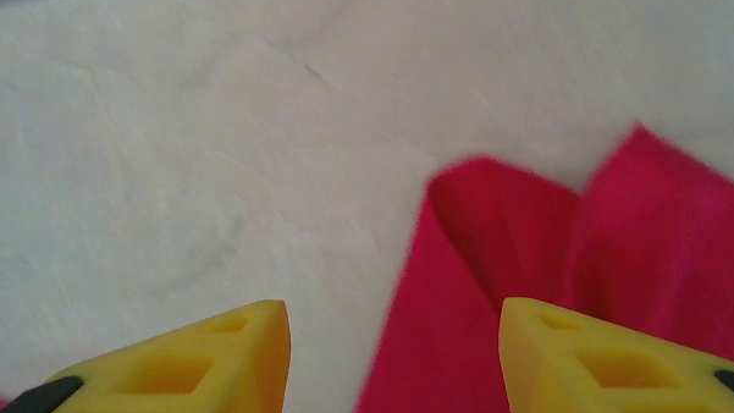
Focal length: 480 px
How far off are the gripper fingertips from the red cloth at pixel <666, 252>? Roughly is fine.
about 4 inches
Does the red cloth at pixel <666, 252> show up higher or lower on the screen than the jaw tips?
higher
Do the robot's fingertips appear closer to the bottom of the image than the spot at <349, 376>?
no
